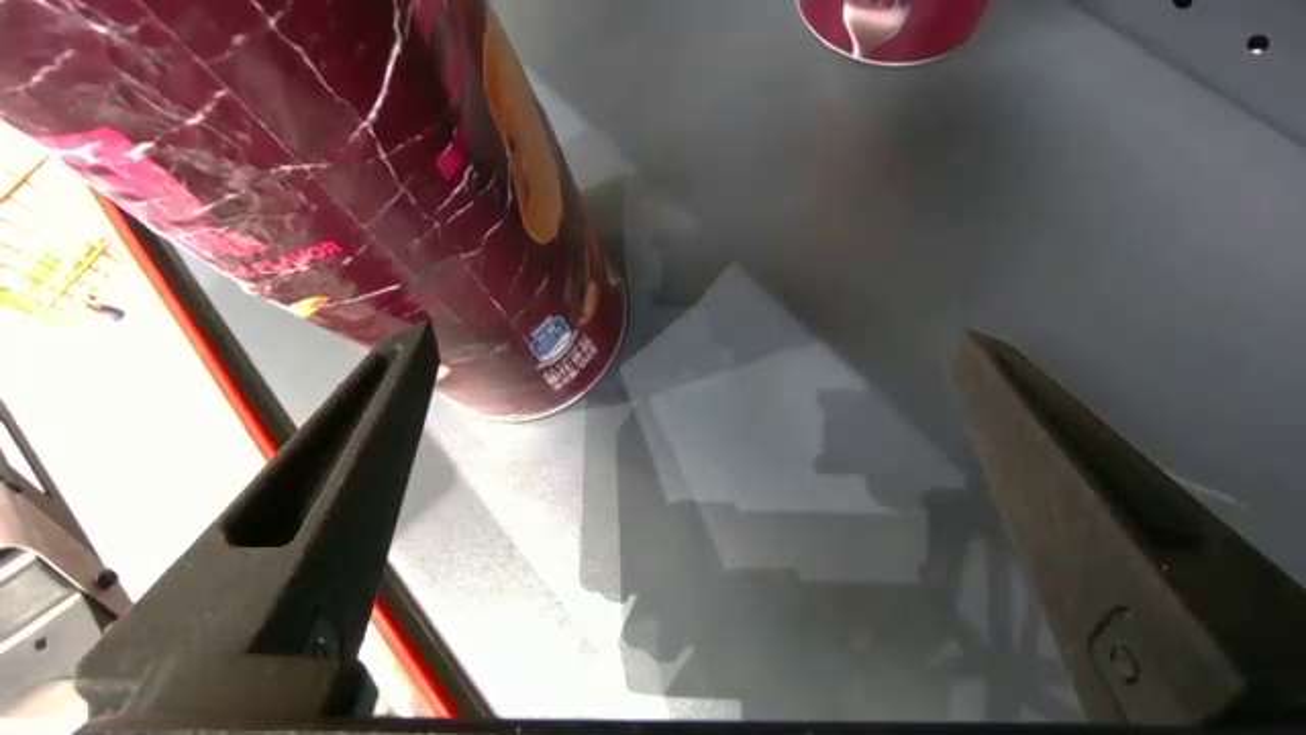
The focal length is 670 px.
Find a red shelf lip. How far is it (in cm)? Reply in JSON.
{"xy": [429, 687], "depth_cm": 18.1}
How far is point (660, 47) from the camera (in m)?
0.257
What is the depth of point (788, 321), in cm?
21.5
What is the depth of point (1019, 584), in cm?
18.3
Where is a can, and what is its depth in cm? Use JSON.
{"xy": [882, 31], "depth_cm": 23.0}
